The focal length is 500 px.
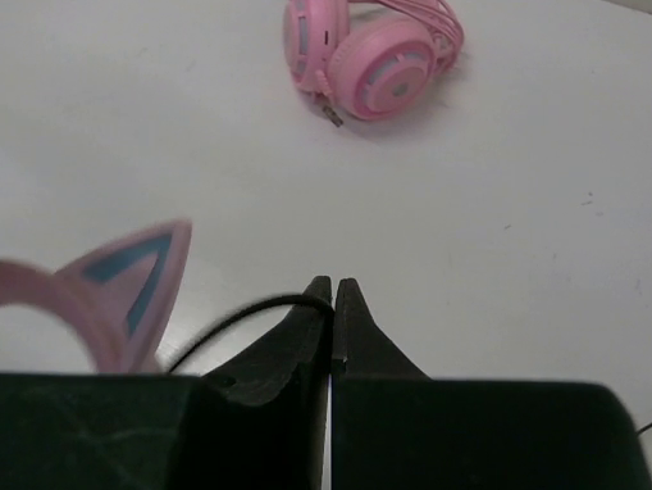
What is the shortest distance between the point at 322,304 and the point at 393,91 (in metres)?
0.370

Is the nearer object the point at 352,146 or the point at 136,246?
the point at 136,246

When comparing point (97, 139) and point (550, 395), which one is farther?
point (97, 139)

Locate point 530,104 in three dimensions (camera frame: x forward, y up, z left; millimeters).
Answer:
(502, 145, -212)

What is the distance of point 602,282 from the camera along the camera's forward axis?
409 millimetres

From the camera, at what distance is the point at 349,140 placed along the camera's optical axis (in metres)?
0.494

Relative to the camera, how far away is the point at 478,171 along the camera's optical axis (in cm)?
46.8

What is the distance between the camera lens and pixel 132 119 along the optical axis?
1.710 feet

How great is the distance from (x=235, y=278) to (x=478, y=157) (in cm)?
25.5

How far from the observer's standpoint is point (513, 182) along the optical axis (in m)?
0.460

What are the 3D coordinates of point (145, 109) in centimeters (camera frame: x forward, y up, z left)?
(52.6, 14.1, 18.7)

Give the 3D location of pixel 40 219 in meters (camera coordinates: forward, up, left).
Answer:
(0.472, 0.023, 0.261)

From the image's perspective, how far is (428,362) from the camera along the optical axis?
39.0 cm

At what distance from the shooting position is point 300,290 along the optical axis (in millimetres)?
424

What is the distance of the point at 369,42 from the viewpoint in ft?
1.376

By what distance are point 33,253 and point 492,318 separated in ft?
1.309

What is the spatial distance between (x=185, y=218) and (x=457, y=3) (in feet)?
1.334

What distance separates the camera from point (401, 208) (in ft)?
1.490

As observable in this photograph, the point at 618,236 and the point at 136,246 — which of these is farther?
the point at 618,236

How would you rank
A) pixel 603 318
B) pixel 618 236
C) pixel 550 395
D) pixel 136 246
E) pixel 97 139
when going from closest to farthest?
pixel 550 395 → pixel 136 246 → pixel 603 318 → pixel 618 236 → pixel 97 139

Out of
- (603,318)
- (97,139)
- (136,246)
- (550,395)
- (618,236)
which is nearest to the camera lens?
(550,395)

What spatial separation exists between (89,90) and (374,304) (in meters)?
0.386

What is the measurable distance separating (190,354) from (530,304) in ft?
0.903
